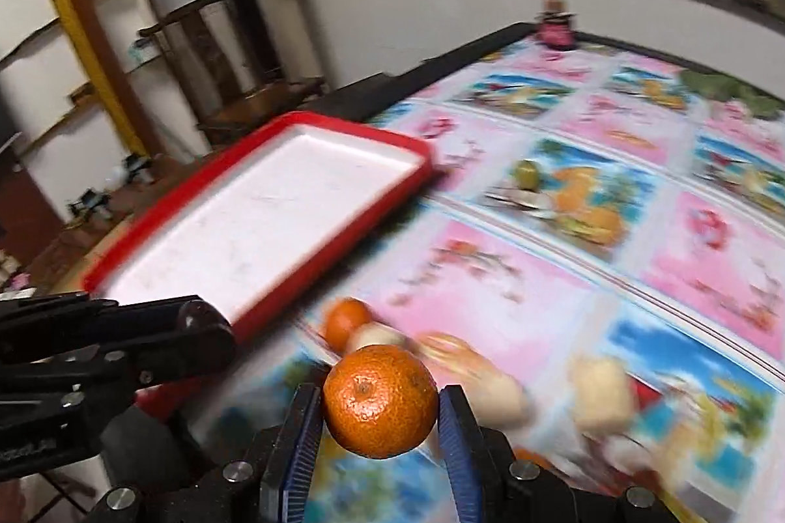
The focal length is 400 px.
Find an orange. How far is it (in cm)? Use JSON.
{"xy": [379, 395], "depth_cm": 11.4}
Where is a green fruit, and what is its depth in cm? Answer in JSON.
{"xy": [528, 174], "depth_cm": 29.8}
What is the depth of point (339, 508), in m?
0.181
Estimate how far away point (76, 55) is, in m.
1.243
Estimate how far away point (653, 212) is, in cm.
26.0
